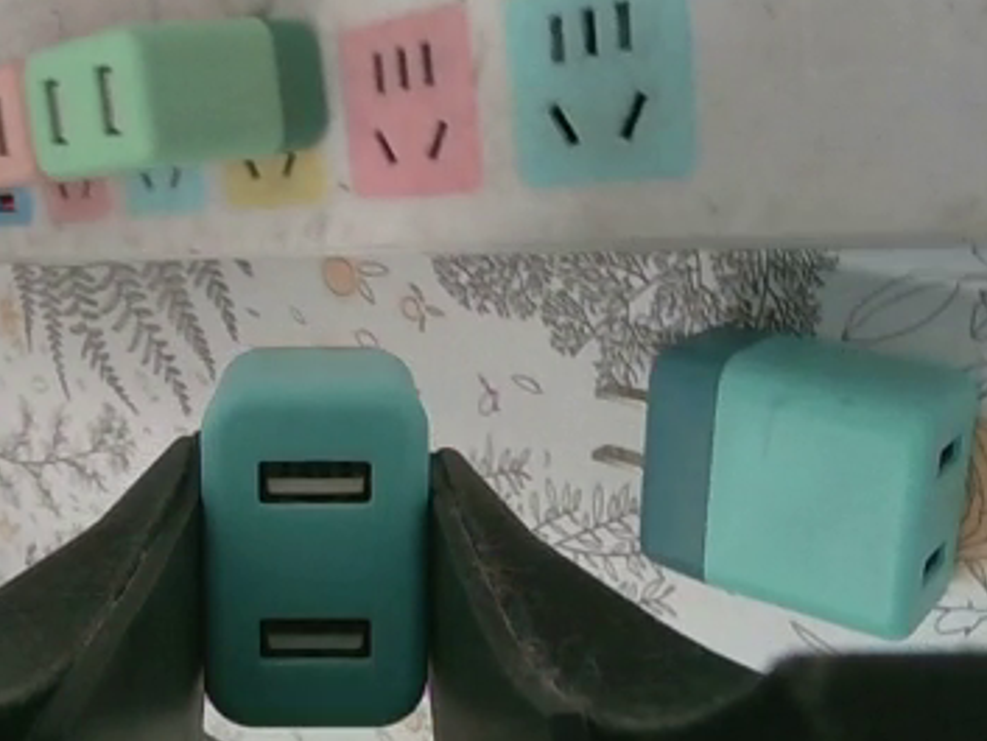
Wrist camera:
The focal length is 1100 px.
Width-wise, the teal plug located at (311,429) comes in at 0.02 m.
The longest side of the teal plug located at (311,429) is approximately 0.04 m.
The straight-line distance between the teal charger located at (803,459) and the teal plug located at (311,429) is 0.09 m.
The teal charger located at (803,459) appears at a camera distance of 0.17 m.
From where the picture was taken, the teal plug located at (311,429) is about 0.12 m away.
